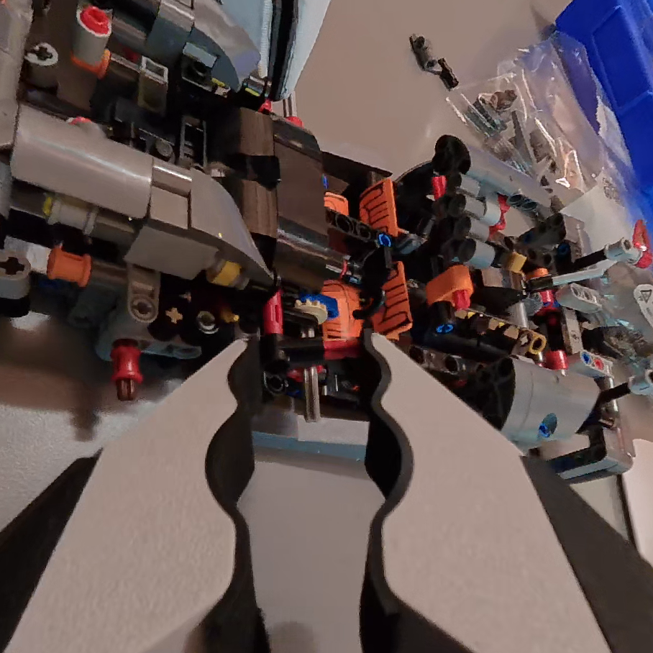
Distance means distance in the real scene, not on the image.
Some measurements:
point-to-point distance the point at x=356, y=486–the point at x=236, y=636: 11.7 centimeters
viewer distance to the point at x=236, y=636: 6.8 centimeters
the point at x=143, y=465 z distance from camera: 8.8 centimeters
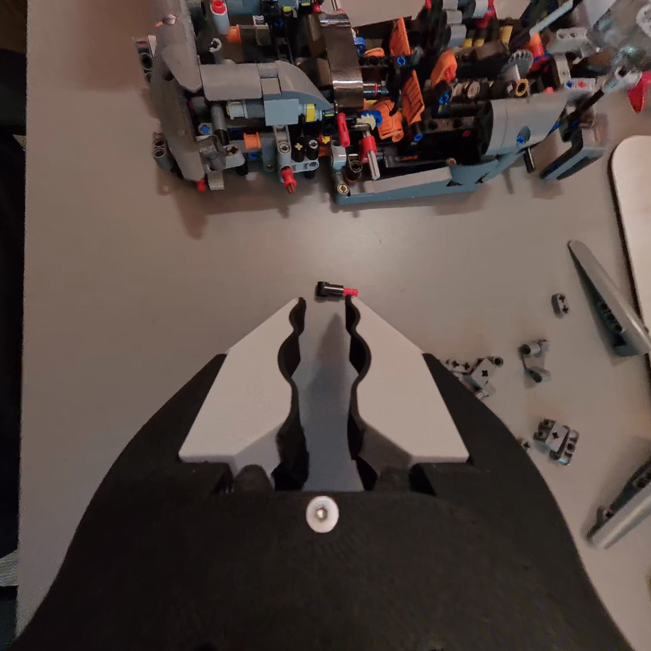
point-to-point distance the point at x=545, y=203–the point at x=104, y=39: 30.9 centimeters
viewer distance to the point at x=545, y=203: 19.8 centimeters
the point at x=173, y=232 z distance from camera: 16.1 centimeters
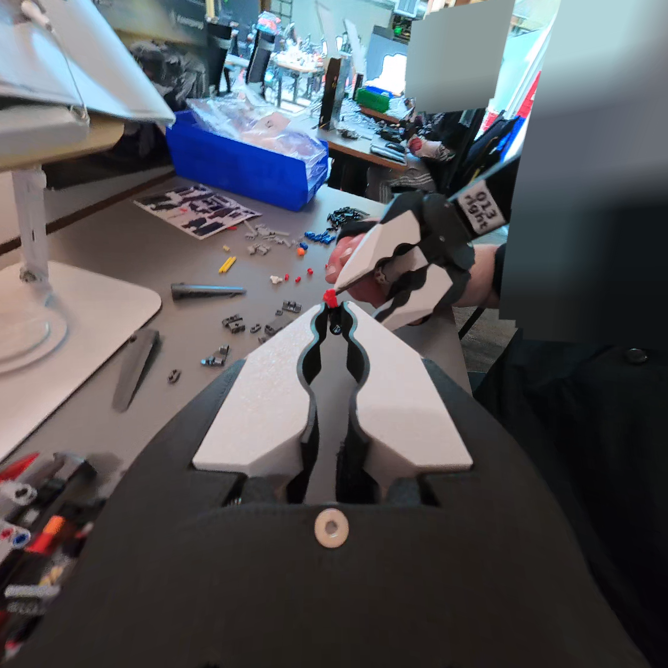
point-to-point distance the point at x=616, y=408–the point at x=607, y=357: 5.0 centimeters
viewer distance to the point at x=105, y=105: 23.3 centimeters
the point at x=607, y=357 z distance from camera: 24.7 centimeters
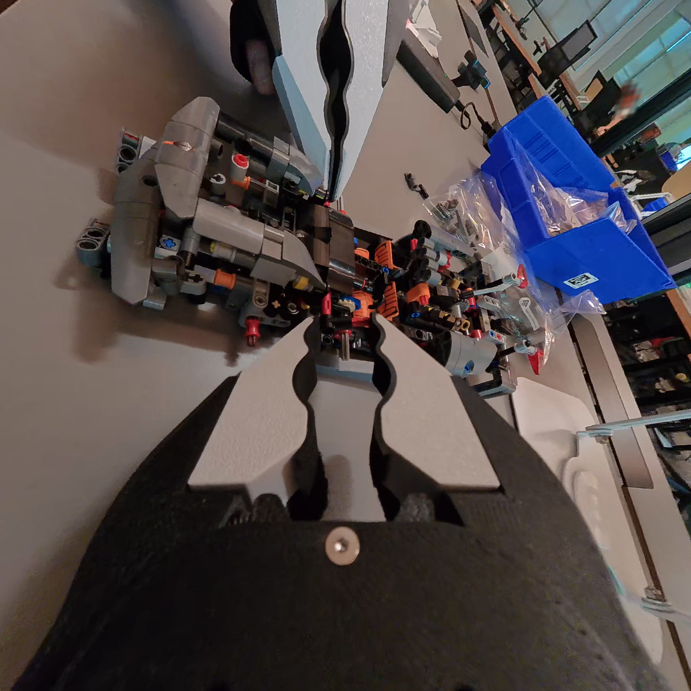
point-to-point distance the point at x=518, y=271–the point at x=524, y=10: 708.0 centimeters
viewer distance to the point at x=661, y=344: 263.1 centimeters
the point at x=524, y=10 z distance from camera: 444.3 centimeters
